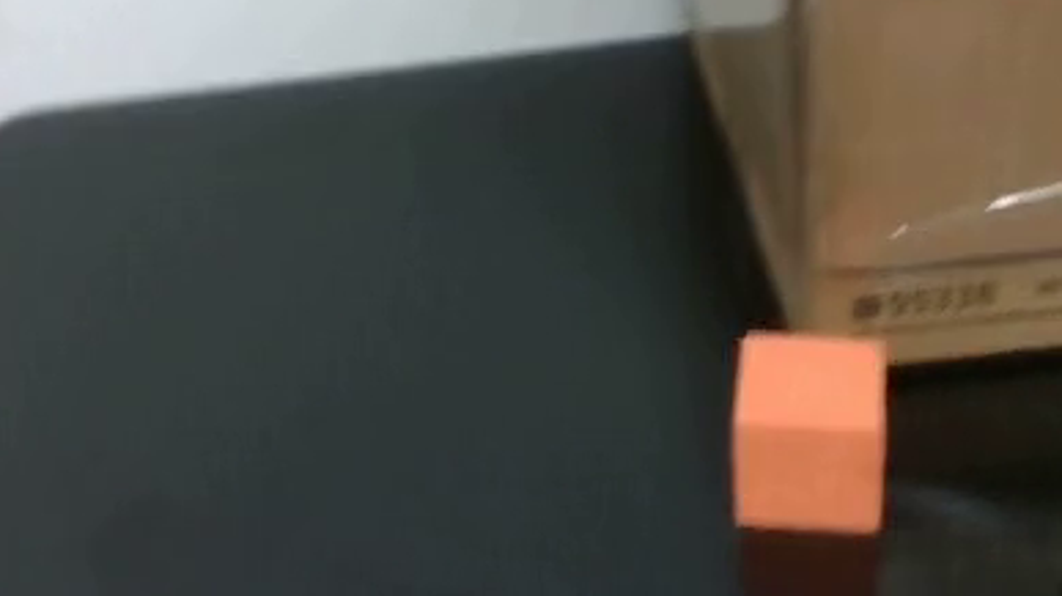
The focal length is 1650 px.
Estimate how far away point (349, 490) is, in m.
0.46
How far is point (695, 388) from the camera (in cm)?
48.4
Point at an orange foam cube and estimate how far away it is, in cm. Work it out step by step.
Location: (810, 394)
Edges: (809, 336), (809, 531)
Size in pixels = 531 − 336 = 195 px
Real size ≈ 5.1 cm
Distance = focal length × real size / size in pixels = 1650 × 5.1 / 195 = 43.2 cm
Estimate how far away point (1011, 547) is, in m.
0.42
